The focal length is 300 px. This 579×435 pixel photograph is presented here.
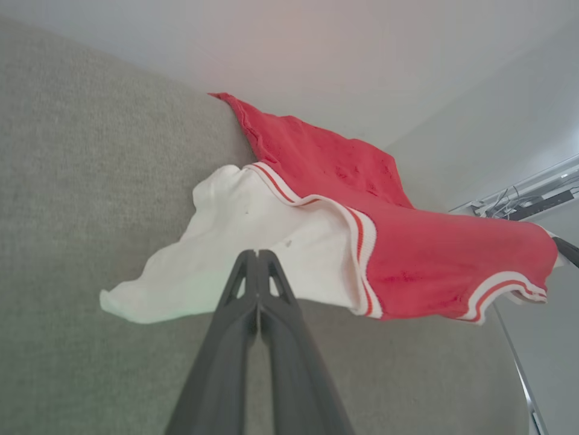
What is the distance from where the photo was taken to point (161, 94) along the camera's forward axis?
0.860ft

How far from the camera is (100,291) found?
158 millimetres

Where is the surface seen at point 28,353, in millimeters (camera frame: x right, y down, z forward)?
(-123, 65, 127)

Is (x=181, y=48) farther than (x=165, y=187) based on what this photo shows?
Yes

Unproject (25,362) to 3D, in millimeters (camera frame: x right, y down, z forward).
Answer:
(-123, 68, 125)

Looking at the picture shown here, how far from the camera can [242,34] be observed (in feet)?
1.152

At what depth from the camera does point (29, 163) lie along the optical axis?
0.534 feet

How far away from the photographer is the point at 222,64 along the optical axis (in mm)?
379

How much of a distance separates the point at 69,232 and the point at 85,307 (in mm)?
45

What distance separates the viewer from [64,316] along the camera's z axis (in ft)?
0.468

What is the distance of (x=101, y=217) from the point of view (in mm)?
177

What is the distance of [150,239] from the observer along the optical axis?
7.51 inches

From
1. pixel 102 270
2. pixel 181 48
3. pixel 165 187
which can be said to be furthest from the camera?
pixel 181 48

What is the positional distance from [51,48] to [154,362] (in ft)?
0.815

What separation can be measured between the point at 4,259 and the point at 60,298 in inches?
1.34

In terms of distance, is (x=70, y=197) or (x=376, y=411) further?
(x=376, y=411)

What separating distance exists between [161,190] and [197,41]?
23.2cm
